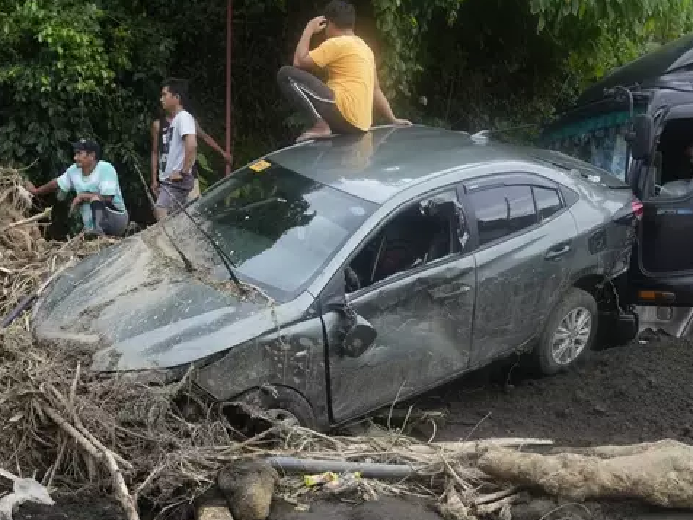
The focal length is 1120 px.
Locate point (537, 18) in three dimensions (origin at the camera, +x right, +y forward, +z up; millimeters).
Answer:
(1950, 11465, 2462)

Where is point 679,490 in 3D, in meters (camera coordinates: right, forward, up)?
(1.73, 5.87, -1.20)

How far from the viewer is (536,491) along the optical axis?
236 inches

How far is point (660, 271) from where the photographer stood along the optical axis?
8440 mm

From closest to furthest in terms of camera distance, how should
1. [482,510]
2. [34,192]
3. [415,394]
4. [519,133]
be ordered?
[482,510] < [415,394] < [34,192] < [519,133]

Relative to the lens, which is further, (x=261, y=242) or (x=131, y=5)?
(x=131, y=5)

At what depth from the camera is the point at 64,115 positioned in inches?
414

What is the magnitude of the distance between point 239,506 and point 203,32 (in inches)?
276

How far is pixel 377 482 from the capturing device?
5.99m

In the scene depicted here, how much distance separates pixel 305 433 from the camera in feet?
20.2

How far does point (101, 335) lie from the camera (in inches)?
244

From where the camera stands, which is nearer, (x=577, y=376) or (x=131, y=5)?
(x=577, y=376)

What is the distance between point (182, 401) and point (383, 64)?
5316mm

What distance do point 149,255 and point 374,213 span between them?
1485 millimetres

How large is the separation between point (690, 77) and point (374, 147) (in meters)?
2.62

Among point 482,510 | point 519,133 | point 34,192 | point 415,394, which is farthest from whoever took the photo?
point 519,133

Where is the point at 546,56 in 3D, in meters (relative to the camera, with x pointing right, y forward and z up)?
(2.21, 12.42, 2.25)

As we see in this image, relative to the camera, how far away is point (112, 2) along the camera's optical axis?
1084cm

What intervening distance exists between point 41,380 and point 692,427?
13.5 ft

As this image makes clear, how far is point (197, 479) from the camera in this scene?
5625mm

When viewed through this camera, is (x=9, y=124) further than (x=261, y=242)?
Yes

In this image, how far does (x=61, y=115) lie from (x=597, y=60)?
5768 mm

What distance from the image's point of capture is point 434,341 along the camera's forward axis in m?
6.87
